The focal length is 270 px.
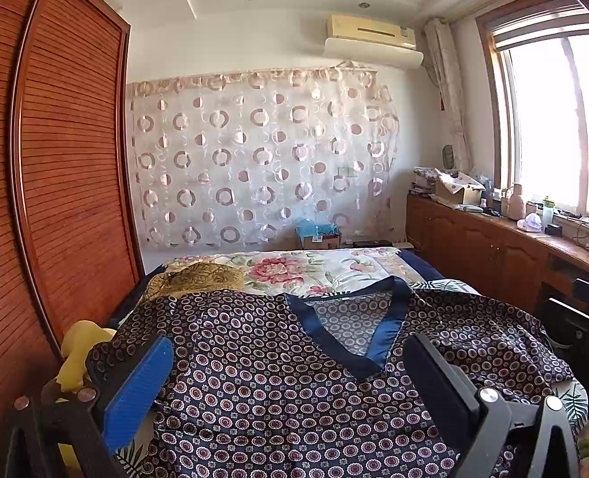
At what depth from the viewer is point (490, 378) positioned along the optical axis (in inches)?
10.42

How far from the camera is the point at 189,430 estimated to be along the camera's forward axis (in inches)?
8.49

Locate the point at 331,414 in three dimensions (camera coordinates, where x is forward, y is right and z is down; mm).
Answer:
(260, 43, 196)

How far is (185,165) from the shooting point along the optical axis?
198.8cm

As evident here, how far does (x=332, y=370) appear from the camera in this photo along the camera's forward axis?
1.074 ft

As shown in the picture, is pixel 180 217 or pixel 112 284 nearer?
pixel 112 284

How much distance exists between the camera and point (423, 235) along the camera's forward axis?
210.2 centimetres

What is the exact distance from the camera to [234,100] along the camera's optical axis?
1917mm

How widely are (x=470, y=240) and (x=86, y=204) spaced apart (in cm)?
205.8

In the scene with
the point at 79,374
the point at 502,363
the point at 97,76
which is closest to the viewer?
the point at 502,363

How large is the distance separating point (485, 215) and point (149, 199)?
248.8 centimetres

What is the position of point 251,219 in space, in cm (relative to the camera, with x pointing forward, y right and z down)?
(216.7, -34.4, -15.9)

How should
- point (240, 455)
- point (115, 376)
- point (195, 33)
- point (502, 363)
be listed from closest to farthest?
point (115, 376)
point (240, 455)
point (502, 363)
point (195, 33)

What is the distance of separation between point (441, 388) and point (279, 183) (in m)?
2.126

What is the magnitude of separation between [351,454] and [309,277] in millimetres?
1058

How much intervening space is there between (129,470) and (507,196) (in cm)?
209.3

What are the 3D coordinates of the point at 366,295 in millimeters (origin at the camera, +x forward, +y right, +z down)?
(489, 133, 104)

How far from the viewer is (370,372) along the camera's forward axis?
1.032 ft

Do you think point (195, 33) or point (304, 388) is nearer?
point (304, 388)

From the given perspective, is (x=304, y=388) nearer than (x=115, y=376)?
No

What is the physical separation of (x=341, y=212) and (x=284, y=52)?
144.8 cm

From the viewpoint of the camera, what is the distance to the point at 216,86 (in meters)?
1.867

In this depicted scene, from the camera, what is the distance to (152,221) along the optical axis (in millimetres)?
2057
